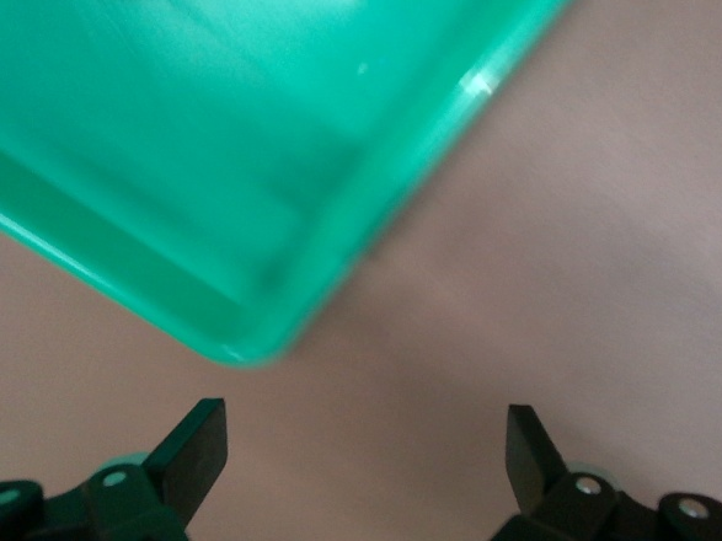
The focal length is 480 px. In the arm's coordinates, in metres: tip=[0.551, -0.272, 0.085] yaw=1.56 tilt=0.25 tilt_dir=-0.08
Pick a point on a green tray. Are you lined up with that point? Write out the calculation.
Green tray: at (223, 117)
Where the gripper would land: (380, 312)
Offset right in the image ≈ -0.066 m
Offset up in the image ≈ 0.100 m
Image right, in the arm's axes = (cos(yaw), sin(yaw)) = (cos(1.56), sin(1.56)) = (0.011, 1.000)
Image up, in the arm's axes = (-sin(yaw), cos(yaw)) = (-1.000, 0.011)
Move = offset right × image right + offset up × image up = -0.066 × (0.011, 1.000) + 0.100 × (-1.000, 0.011) = (-0.101, -0.065) m
Goal = tip + move = (0.551, -0.272) + (-0.101, -0.065) = (0.450, -0.337) m
Distance to move = √((-0.101)² + (-0.065)²) = 0.120 m
Lined up (within 0.02 m)? 0.120 ≥ 0.02, so no
